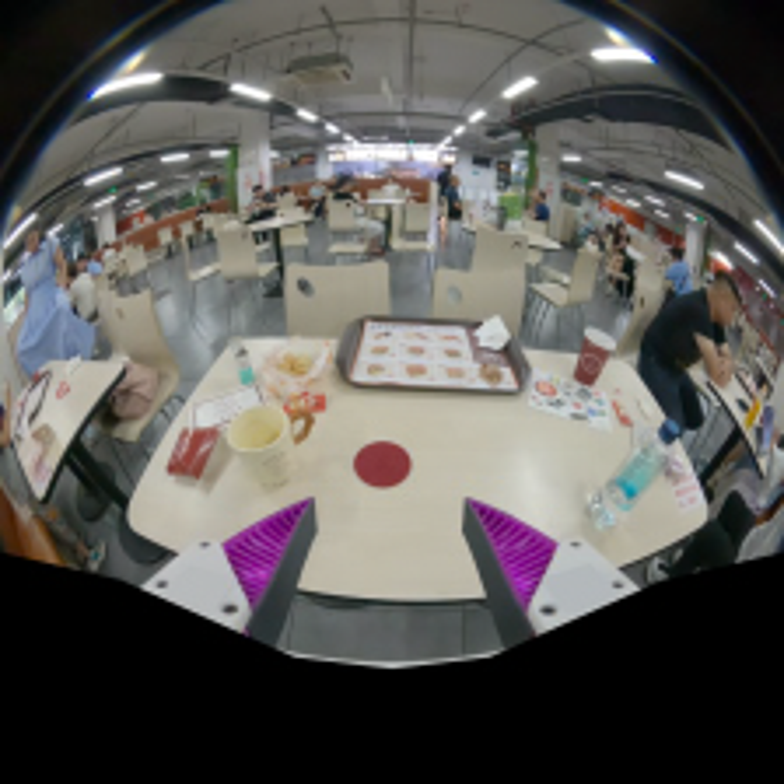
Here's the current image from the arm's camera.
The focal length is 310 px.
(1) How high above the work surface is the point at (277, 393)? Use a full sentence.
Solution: The point at (277, 393) is 19 millimeters above the work surface.
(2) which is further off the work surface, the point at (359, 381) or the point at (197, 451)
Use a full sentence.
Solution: The one that's higher is the point at (197, 451).
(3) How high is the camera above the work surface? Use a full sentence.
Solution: The lens's height over the work surface is 402 millimeters.
